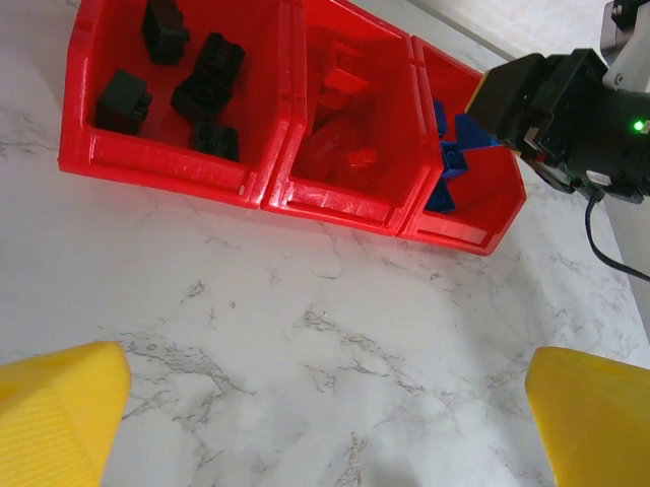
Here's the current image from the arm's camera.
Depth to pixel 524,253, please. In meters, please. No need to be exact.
0.48
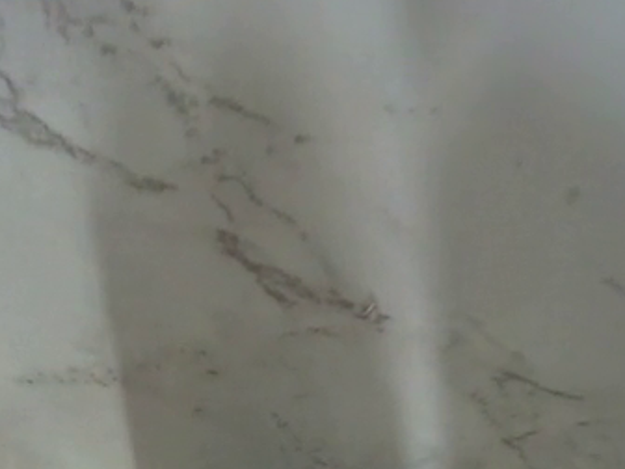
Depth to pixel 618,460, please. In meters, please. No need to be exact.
0.12
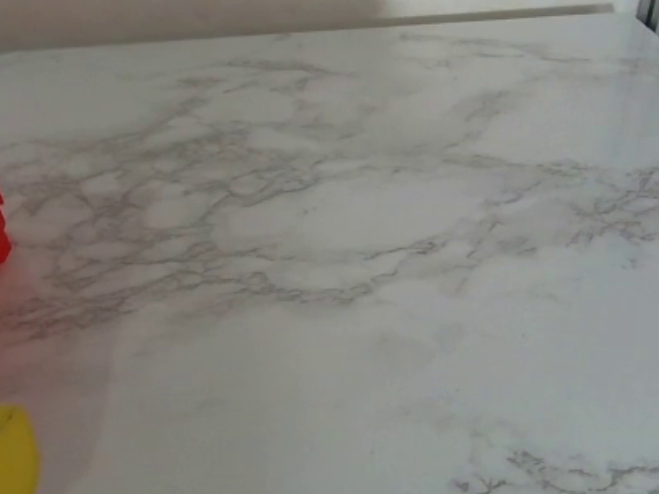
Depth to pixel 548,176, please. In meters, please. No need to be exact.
0.30
